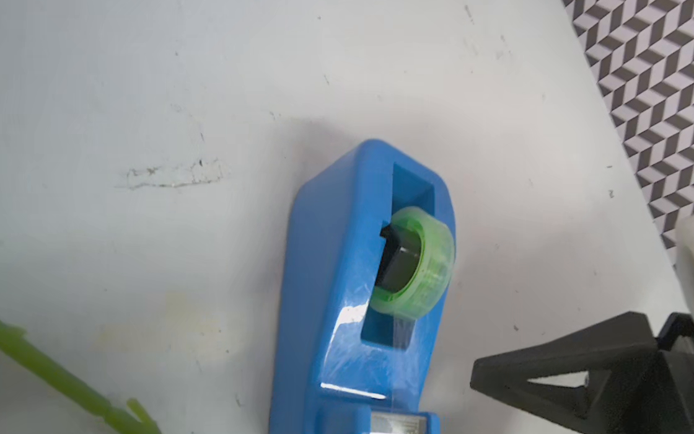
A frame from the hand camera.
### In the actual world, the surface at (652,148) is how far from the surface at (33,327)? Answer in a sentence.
distance from the surface at (652,148) to the surface at (33,327) is roughly 71.2 cm

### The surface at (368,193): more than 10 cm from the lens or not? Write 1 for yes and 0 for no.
1

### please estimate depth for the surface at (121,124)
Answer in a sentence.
The distance between the lens and the surface at (121,124) is 16.7 cm.

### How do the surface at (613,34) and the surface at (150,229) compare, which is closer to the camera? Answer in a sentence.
The surface at (613,34) and the surface at (150,229) differ in depth, and the closer of them is the surface at (150,229).

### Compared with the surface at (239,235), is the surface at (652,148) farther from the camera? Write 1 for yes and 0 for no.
1

